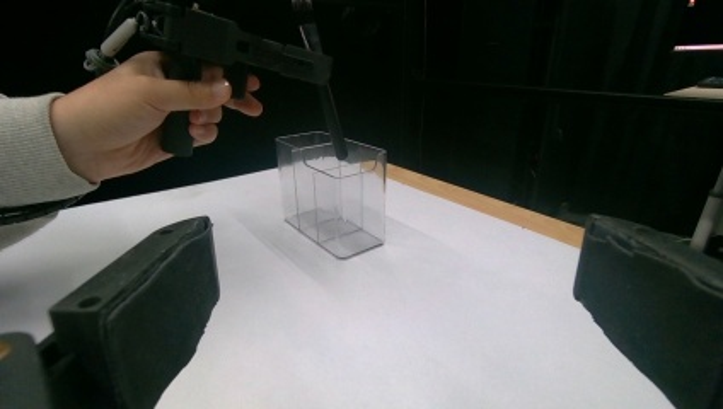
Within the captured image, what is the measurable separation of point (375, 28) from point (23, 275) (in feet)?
4.24

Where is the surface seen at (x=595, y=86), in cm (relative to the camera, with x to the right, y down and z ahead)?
(112.7, -56.8, 176.5)

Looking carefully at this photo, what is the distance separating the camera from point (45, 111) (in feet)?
0.85

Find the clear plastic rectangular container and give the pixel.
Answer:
[336,191]

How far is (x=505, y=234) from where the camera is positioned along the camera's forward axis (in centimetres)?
41.7

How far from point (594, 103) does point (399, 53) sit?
712 mm

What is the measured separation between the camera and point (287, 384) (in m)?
0.23

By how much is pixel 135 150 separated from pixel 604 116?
205.7cm

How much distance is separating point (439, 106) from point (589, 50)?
76.6 centimetres

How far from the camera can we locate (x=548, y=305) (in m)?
0.30

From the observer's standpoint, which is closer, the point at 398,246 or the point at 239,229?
the point at 398,246

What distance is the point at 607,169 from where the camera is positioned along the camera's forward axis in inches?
72.58

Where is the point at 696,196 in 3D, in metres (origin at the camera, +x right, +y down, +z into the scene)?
(1.502, -0.033, 1.647)

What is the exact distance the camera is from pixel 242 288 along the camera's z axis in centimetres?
32.4

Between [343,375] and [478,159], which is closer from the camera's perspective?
[343,375]

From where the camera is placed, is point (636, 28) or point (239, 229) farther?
point (636, 28)

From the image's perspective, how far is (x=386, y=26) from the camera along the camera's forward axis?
1373 millimetres

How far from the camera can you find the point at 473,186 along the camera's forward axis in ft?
5.39
